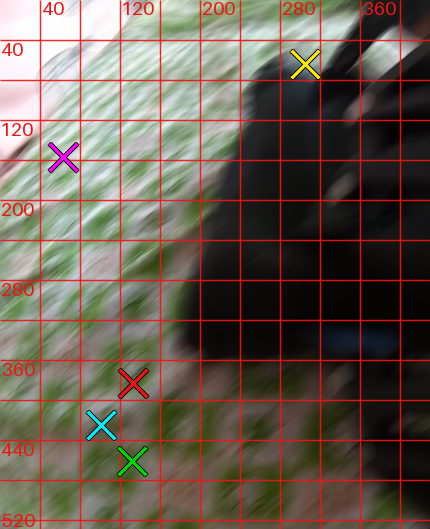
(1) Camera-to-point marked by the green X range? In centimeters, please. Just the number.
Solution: 13.8
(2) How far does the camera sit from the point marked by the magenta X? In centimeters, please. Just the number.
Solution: 30.0
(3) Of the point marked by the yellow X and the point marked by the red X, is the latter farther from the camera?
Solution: No.
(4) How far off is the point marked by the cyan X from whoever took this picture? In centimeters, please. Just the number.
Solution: 15.1
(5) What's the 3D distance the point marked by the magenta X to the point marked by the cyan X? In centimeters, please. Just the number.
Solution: 31.6
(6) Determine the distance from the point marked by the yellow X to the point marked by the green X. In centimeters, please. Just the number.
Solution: 46.8
